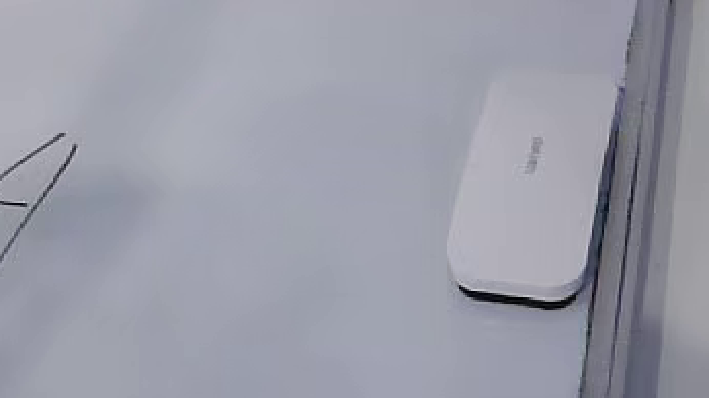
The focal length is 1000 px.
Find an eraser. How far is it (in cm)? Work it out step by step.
Position in the image: (537, 183)
Edge pixels: (463, 174), (603, 196)
Span in pixels = √((603 - 463)² + (196 - 174)²) = 142 px
Real span ≈ 6.3 cm
Distance = focal length × real span / span in pixels = 1000 × 6.3 / 142 = 44.4 cm
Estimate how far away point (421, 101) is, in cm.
53.5
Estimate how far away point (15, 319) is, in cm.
49.6
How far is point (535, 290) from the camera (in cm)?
42.7
